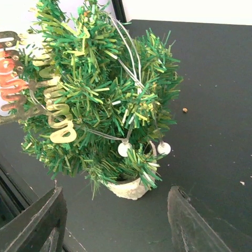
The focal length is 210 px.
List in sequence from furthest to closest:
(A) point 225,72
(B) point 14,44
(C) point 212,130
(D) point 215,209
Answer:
(A) point 225,72
(C) point 212,130
(D) point 215,209
(B) point 14,44

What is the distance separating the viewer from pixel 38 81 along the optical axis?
177 mm

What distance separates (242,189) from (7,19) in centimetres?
69.1

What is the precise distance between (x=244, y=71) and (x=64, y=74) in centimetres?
44.6

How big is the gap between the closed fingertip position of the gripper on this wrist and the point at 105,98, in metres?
0.094

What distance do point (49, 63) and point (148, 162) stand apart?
0.431 ft

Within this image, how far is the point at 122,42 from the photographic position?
0.585 feet

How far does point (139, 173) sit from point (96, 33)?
0.454ft

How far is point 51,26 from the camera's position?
0.544ft

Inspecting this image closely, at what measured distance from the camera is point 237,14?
0.607m

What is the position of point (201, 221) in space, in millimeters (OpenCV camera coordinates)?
(23, 29, 64)

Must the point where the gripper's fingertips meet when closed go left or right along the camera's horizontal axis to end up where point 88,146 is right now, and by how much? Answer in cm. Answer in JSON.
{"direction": "left", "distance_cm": 3.2}

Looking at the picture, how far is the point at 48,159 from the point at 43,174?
253 millimetres

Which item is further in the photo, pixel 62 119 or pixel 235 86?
pixel 235 86

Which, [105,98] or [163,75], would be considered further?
[163,75]

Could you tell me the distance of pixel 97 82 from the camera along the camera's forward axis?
171mm

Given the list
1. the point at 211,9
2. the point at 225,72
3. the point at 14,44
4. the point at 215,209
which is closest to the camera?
the point at 14,44

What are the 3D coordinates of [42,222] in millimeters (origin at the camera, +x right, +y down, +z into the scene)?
(-28, 32, 66)

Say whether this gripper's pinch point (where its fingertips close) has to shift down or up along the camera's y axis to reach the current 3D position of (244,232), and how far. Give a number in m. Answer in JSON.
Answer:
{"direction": "down", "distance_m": 0.107}

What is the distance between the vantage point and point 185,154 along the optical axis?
0.378m

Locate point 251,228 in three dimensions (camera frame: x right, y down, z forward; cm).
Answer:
(16.6, 13.5, 28.0)

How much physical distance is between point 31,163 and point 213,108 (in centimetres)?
41.0

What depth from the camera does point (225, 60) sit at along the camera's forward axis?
0.528 m

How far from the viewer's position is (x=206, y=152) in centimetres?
37.0

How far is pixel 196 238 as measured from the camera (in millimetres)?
68

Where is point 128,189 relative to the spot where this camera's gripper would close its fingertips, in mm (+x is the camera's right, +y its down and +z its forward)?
(7, 60, 211)

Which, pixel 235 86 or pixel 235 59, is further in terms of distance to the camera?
pixel 235 59
